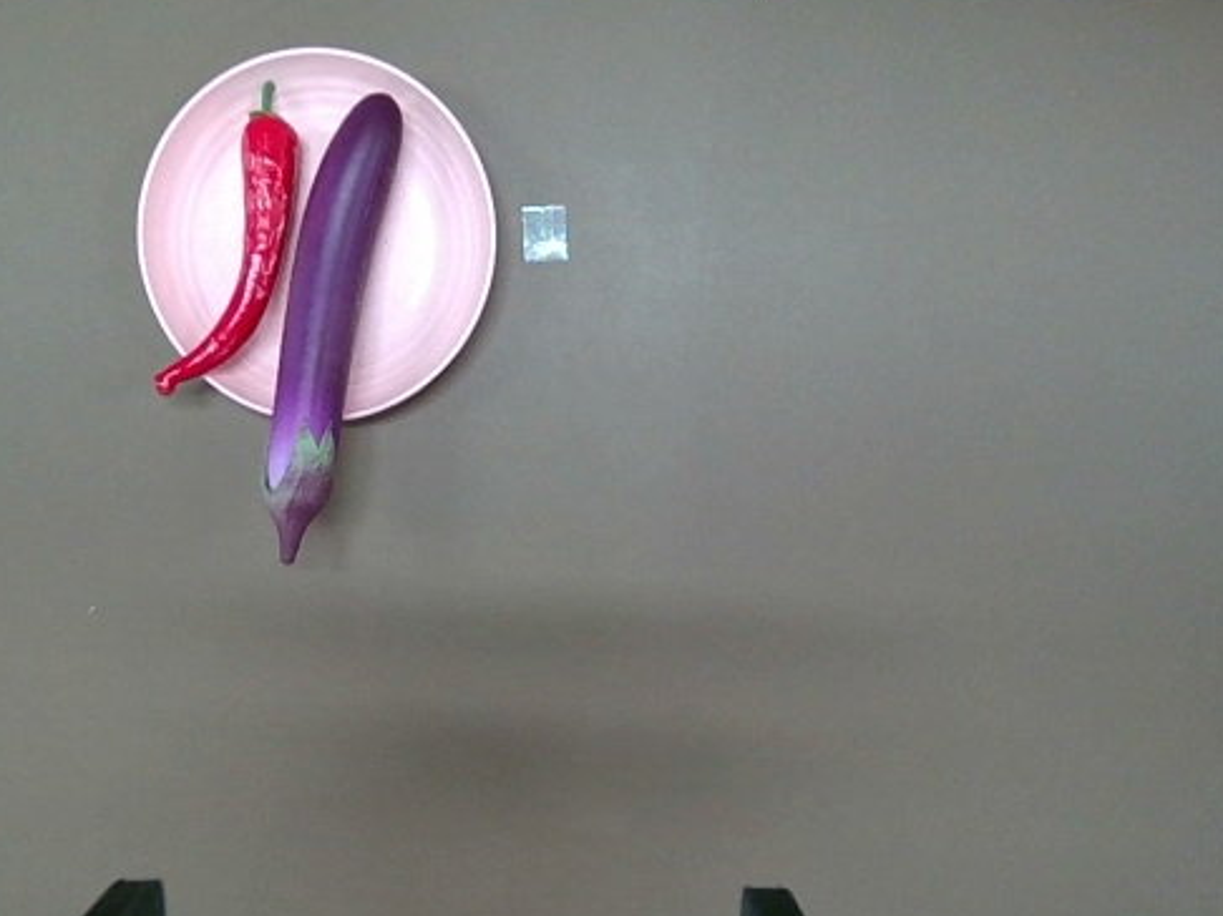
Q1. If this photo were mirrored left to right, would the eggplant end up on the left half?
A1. no

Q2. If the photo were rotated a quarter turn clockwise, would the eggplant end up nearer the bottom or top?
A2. top

